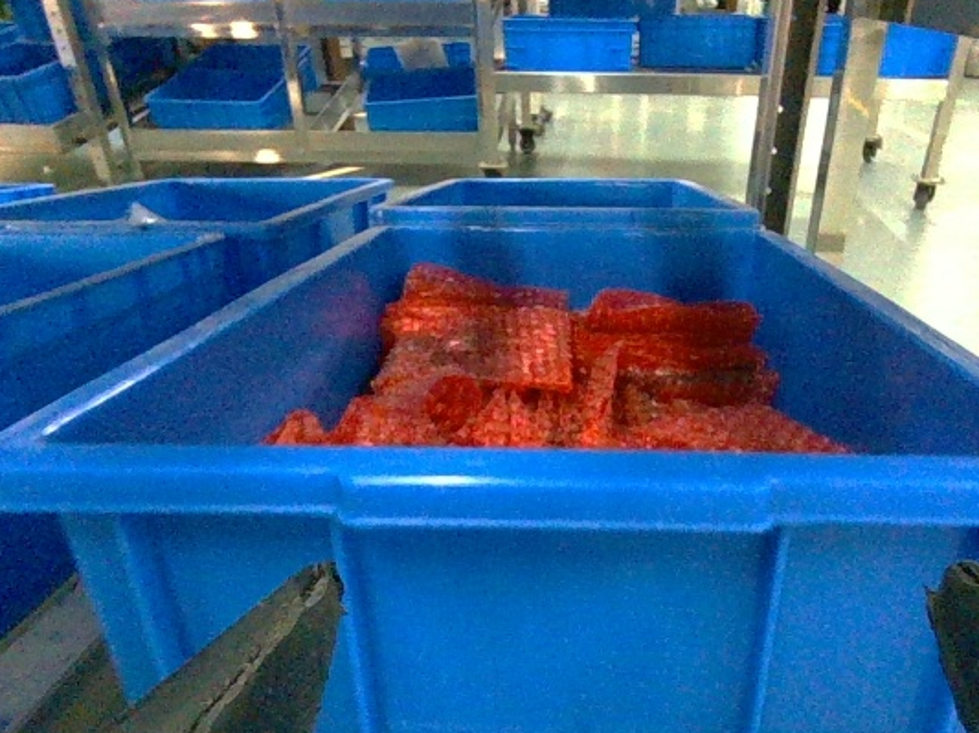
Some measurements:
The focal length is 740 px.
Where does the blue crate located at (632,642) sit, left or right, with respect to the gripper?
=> right
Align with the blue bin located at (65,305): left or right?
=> left
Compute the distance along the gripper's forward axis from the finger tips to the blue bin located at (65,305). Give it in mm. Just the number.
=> 319
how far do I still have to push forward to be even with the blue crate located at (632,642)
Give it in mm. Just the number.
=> 94
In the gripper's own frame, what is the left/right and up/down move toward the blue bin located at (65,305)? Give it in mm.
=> 305 to the left and 85 down
